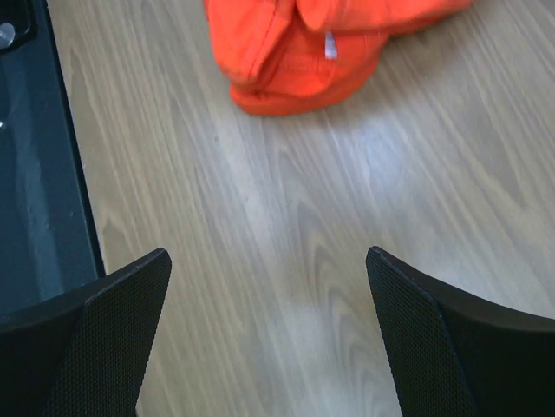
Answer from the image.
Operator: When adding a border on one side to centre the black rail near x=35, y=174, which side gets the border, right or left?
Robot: left
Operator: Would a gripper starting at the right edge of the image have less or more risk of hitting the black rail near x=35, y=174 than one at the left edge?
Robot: less
